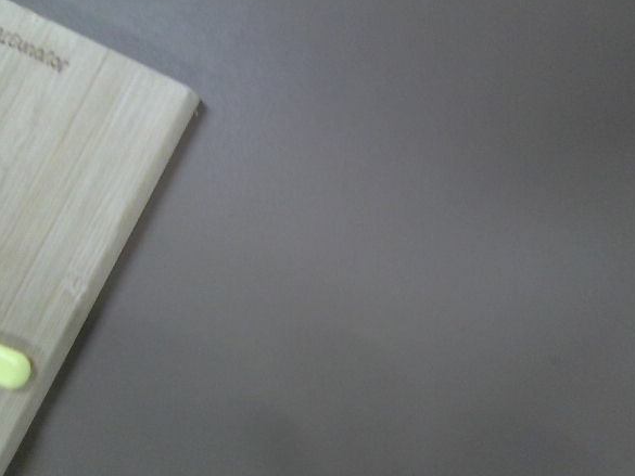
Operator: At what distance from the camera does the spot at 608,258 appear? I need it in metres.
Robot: 0.298 m
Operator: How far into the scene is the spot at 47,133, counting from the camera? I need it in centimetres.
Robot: 32.2 cm
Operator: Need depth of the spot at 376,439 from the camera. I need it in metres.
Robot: 0.303 m
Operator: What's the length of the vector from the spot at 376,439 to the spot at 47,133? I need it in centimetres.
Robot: 28.3 cm
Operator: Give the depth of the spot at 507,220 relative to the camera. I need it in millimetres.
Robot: 306 mm
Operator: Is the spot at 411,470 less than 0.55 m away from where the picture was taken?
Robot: yes
